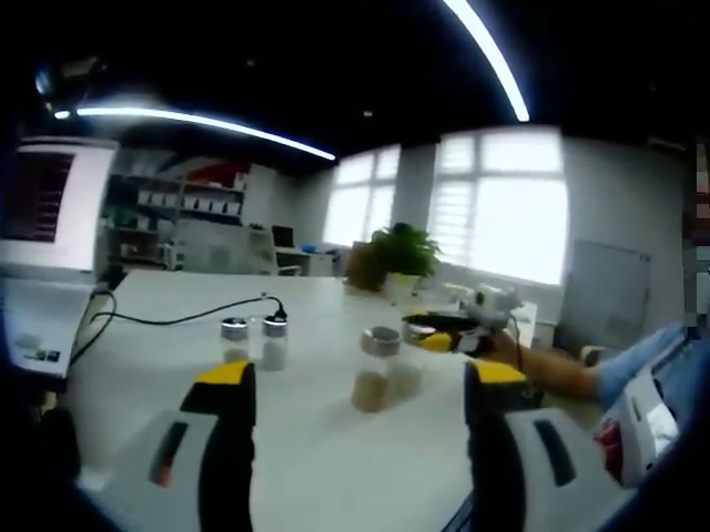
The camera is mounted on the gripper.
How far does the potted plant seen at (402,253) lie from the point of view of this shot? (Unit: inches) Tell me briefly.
Roughly 42.4 in.
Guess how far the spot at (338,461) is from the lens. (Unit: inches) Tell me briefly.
Somewhere near 7.3 in.
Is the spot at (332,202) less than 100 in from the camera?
No
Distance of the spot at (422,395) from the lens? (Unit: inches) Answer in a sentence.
That's 13.7 in.
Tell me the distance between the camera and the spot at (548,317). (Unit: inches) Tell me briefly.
Roughly 66.7 in from the viewpoint.
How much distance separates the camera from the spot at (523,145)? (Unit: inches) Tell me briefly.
74.8 in, roughly.
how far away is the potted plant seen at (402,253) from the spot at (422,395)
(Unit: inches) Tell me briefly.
roughly 31.0 in
